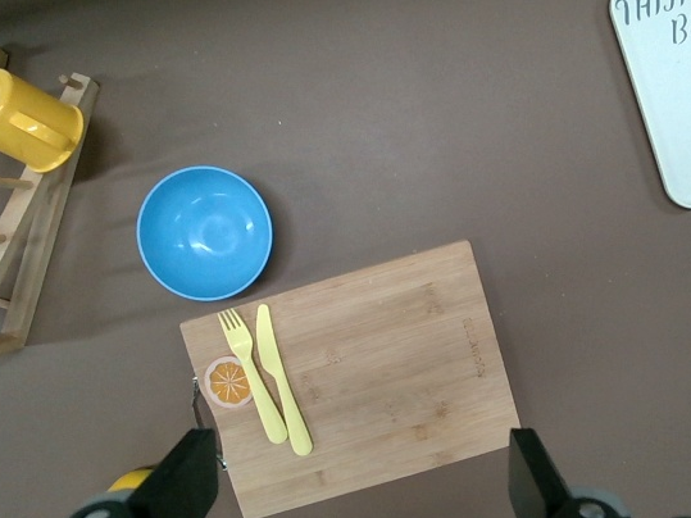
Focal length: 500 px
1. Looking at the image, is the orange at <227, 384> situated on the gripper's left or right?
Left
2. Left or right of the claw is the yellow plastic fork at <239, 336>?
Left
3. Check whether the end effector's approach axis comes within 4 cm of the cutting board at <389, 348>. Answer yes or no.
No
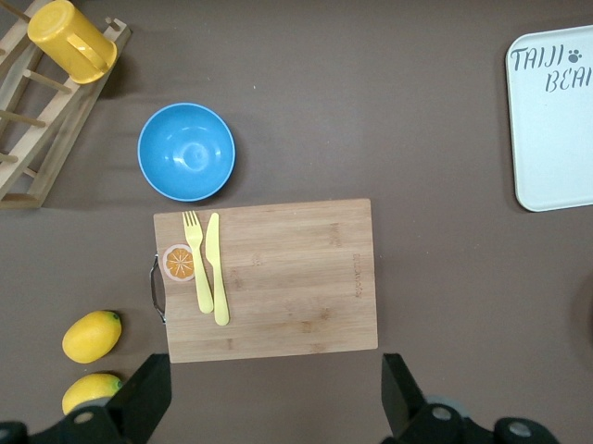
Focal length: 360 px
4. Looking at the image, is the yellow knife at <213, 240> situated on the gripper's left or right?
Left
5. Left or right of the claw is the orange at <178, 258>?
Left
